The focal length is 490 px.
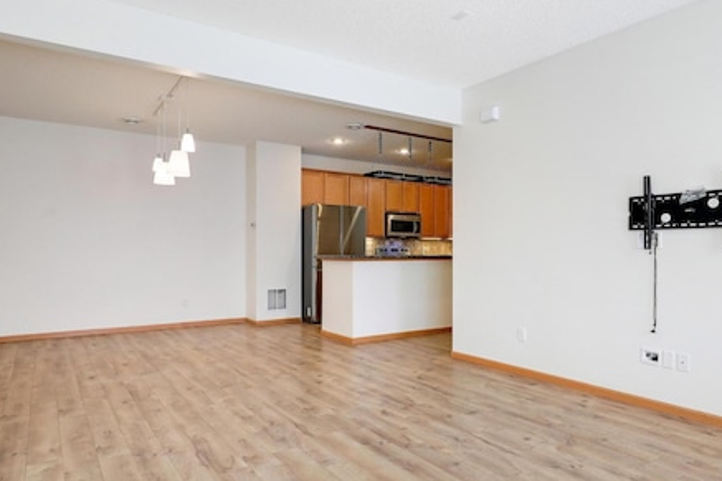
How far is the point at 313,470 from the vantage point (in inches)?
95.8

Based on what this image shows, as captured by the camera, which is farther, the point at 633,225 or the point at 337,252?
the point at 337,252

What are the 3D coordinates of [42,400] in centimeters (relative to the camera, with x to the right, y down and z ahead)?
(-237, 120, 362)

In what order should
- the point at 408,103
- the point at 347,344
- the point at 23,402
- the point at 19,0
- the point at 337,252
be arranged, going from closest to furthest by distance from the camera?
the point at 19,0 < the point at 23,402 < the point at 408,103 < the point at 347,344 < the point at 337,252

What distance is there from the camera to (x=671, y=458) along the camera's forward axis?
2524mm

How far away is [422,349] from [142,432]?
3167mm

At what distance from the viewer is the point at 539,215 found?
4166 millimetres

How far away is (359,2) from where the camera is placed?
3.27 m

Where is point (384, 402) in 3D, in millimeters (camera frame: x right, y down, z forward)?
(174, 1201, 3526)

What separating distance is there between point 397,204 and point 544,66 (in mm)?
4741

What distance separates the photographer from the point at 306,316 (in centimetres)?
752

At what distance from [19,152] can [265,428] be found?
17.1ft

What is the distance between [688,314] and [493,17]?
7.92 ft

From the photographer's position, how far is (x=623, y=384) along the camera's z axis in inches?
139

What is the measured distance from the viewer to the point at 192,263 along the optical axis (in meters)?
7.19

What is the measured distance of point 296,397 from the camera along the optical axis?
3.67 meters

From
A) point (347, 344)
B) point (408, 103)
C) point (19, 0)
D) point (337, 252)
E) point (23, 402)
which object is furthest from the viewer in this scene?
point (337, 252)

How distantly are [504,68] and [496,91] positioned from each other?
25 centimetres

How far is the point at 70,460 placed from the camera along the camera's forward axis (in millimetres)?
2575

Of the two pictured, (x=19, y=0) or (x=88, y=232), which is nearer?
(x=19, y=0)

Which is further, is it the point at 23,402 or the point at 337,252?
the point at 337,252

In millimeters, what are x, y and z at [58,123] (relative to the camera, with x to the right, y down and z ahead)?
(-3776, -1450, 6281)

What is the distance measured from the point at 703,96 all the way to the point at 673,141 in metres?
0.31
